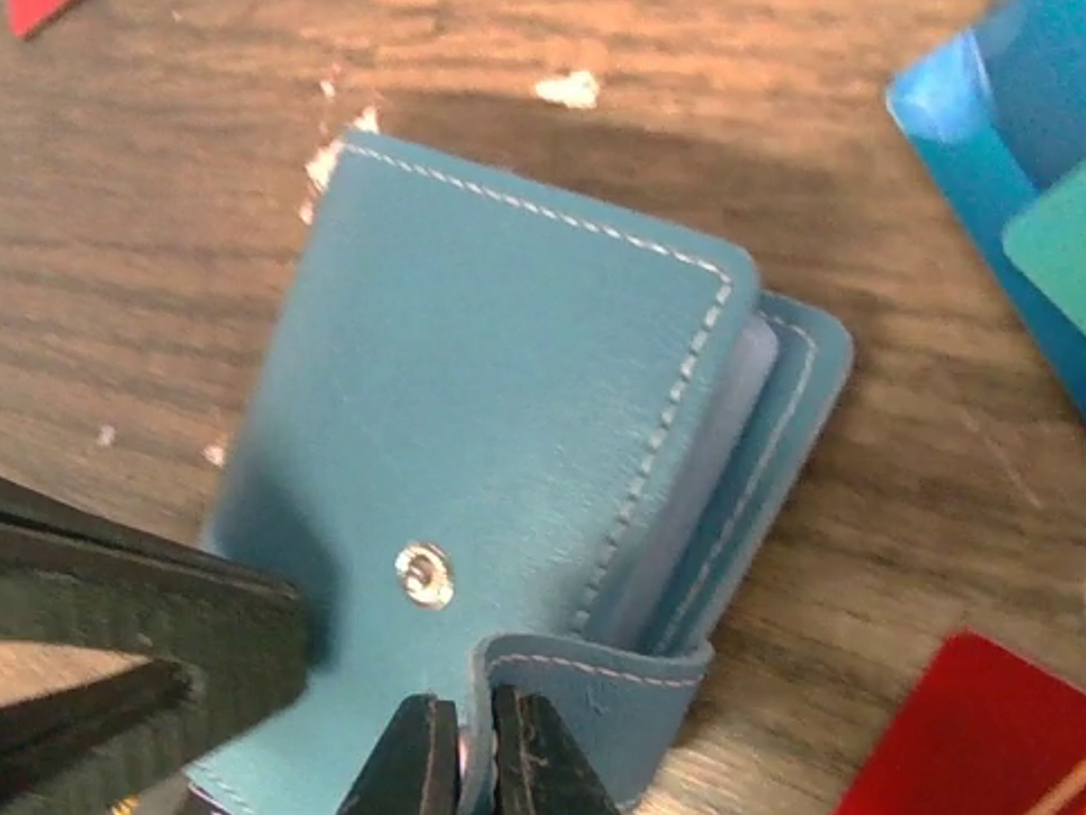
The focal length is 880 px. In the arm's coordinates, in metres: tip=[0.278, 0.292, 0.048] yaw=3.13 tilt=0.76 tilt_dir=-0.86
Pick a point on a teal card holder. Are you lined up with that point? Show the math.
Teal card holder: at (510, 387)
Spot straight below the gripper: (598, 697)
Error right in the image ≈ 0.000 m
Error up in the image ≈ 0.041 m
Image right, in the arm's axes = (cos(yaw), sin(yaw)) = (cos(3.13), sin(3.13)) = (-1.000, 0.012)
Image up, in the arm's axes = (-sin(yaw), cos(yaw)) = (-0.012, -1.000)
Move = error right × image right + error up × image up = 0.000 × (-1.000, 0.012) + 0.041 × (-0.012, -1.000) = (0.000, -0.041) m
Target = tip + move = (0.278, 0.292) + (0.000, -0.041) = (0.278, 0.251) m
Distance to move = √(0.000² + (-0.041)²) = 0.041 m
Lined up (within 0.02 m)? 0.041 ≥ 0.02, so no
